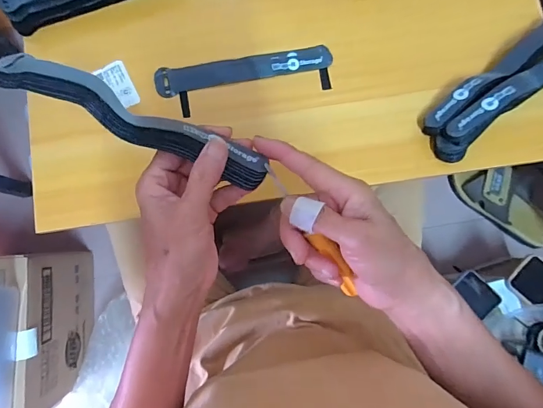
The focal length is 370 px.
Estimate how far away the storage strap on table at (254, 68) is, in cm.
42.9
